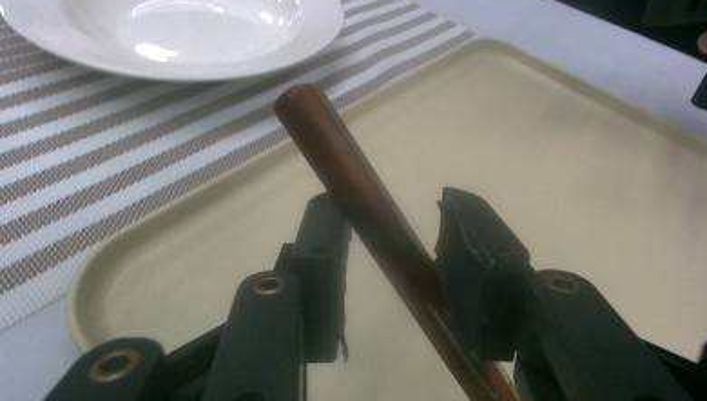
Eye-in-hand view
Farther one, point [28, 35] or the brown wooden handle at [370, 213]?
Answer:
Point [28, 35]
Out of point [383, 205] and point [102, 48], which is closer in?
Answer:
Point [383, 205]
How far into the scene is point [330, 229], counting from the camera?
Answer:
0.083 m
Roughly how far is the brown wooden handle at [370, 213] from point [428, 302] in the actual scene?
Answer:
0.025 m
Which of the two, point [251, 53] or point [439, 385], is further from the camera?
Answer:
Point [251, 53]
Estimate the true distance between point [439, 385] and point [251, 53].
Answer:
0.243 m
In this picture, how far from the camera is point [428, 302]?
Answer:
0.091 m
